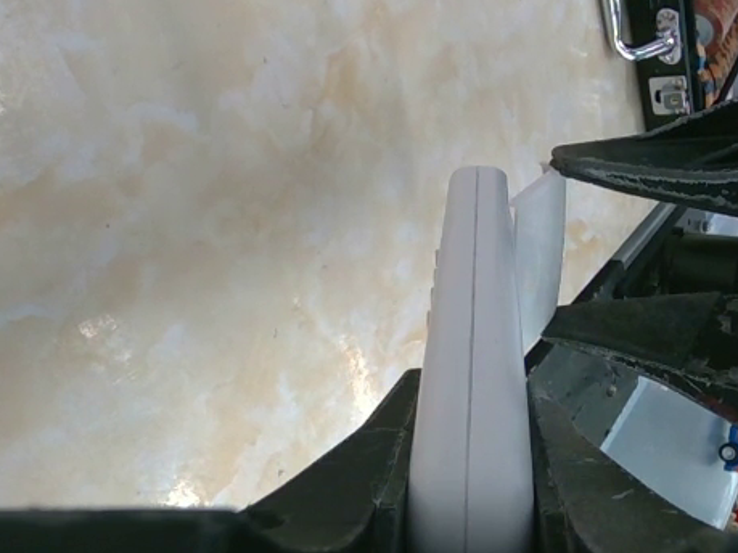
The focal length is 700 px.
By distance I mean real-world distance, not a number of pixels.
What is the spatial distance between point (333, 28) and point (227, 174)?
0.217 ft

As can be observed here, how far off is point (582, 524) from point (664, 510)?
0.014 metres

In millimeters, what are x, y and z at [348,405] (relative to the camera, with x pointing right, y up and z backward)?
(-7, -50, -271)

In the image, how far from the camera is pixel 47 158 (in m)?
0.178

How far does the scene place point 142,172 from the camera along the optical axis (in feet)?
0.642

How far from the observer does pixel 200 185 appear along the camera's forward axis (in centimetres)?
21.0

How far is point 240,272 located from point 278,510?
0.485ft

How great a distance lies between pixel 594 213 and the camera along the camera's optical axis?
1.420ft

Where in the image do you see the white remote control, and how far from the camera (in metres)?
(470, 446), 0.090 metres

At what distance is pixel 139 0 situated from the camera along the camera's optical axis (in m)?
0.190

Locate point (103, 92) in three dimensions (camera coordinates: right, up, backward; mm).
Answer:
(-65, 46, -185)

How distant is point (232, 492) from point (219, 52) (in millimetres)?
137

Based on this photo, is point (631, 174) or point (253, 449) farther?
point (253, 449)

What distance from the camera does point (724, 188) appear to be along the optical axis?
0.157m

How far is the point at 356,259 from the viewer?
0.870ft

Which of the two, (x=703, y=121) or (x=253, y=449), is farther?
(x=253, y=449)

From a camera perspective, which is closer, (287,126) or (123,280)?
(123,280)

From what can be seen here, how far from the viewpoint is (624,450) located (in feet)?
1.740
